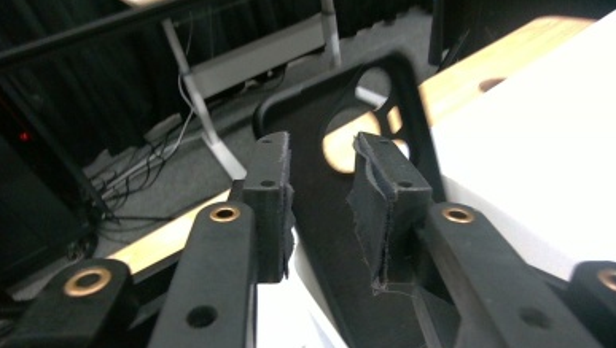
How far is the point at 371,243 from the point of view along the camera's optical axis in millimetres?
94

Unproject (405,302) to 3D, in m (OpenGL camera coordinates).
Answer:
(0.052, -0.069, -0.186)

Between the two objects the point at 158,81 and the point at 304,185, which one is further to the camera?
the point at 158,81

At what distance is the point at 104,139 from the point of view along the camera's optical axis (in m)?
1.731

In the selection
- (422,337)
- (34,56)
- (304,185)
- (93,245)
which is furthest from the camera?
(93,245)

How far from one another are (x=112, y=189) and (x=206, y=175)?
1.539ft

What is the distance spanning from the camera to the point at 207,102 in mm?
2009

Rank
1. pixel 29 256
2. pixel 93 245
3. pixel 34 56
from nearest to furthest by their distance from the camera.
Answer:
pixel 34 56 < pixel 29 256 < pixel 93 245

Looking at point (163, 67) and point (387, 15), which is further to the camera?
point (387, 15)

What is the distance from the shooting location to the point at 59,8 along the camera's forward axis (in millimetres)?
1415

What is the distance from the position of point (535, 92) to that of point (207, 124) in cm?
140.7

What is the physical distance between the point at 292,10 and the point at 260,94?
1.691 ft

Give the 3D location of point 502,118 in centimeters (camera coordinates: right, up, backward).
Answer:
(20.3, 5.8, -36.6)

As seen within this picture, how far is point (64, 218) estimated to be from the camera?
1.180 meters

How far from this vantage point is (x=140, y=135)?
184.8 centimetres

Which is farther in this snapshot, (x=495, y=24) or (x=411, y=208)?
(x=495, y=24)

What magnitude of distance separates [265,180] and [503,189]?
0.269 meters

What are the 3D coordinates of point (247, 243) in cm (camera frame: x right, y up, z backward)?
(-1.2, -1.4, -6.6)

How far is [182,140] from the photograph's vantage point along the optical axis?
1.822m

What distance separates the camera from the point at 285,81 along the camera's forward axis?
207.3cm

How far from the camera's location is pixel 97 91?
1.620 metres

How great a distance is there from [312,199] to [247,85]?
2024mm

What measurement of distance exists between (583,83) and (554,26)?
222 millimetres
